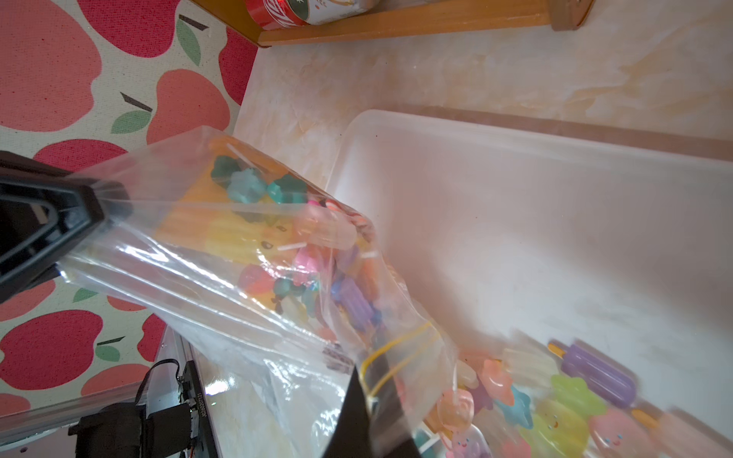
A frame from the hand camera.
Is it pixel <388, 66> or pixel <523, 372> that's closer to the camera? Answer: Closer: pixel <523, 372>
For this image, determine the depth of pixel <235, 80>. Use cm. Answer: It's about 54.8 centimeters away.
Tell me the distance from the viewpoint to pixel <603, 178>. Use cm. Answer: It's 13.7 centimeters away.
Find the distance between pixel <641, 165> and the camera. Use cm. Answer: Somewhere near 12.8 centimeters.
